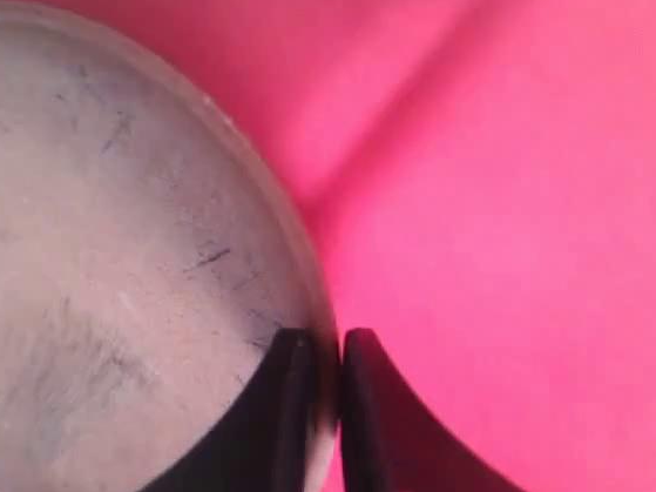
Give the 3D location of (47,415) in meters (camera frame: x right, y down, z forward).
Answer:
(-0.073, 0.044, 0.153)

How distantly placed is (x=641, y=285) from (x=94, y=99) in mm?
121

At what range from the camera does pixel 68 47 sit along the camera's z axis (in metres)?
0.12

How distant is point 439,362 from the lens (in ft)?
0.46

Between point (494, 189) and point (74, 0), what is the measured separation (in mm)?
104

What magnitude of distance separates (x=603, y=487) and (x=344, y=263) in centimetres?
8.0

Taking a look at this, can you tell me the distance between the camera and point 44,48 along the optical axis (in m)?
0.12

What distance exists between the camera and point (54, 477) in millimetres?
157

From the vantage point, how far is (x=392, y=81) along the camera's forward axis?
0.393ft

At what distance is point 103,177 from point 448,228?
0.253 feet

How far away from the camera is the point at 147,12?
12.7 cm

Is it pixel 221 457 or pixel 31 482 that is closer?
pixel 221 457

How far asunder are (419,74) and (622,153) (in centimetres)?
4.3

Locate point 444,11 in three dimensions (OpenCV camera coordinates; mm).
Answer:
(23, -46, 112)

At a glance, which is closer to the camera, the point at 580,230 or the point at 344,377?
the point at 344,377

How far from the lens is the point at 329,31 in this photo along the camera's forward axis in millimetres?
119

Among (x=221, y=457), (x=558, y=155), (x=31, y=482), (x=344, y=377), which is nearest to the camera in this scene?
(x=221, y=457)

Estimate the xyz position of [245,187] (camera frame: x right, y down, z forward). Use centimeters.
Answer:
(-1.8, -1.3, 12.3)

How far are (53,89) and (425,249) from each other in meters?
0.09

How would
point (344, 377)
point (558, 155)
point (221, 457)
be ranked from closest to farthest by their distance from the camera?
point (221, 457), point (344, 377), point (558, 155)

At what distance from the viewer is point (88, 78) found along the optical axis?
0.392ft

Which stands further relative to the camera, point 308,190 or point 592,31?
point 308,190

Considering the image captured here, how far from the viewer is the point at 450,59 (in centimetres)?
11.5
